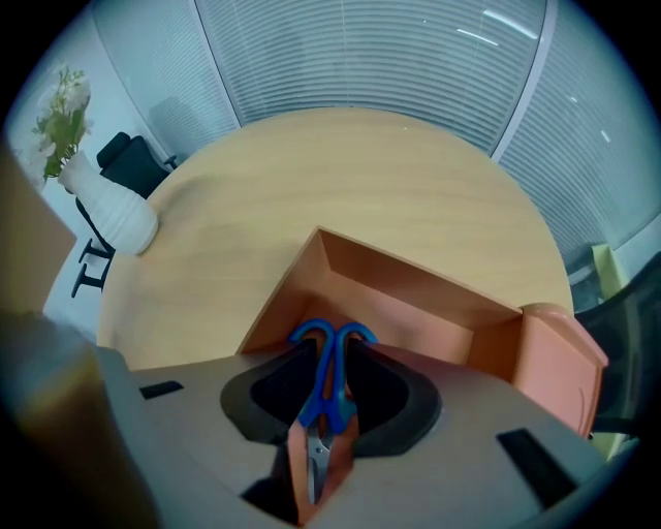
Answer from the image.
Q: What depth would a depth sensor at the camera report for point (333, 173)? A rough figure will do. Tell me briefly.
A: 8 inches.
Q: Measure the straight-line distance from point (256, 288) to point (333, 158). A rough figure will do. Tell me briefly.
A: Just about 9 inches.
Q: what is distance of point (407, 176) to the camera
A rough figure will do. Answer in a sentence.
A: The depth is 8 inches.
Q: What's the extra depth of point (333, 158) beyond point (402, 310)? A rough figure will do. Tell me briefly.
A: by 4 inches
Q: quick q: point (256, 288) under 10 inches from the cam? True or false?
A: true
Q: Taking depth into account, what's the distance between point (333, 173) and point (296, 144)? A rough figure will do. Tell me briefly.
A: Approximately 6 inches.
